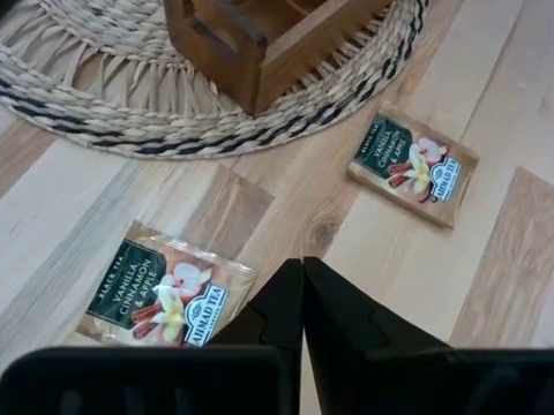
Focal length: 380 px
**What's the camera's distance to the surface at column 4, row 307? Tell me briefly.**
I'd say 19.0 cm.

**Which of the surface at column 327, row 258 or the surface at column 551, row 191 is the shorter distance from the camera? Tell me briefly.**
That would be the surface at column 327, row 258.

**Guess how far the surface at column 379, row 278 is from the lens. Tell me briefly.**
22.4 cm or so.

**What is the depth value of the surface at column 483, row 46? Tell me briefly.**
It's about 29.2 cm away.

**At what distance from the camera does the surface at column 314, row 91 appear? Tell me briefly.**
It's 25.3 cm away.

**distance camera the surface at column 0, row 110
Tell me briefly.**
About 22.1 cm.

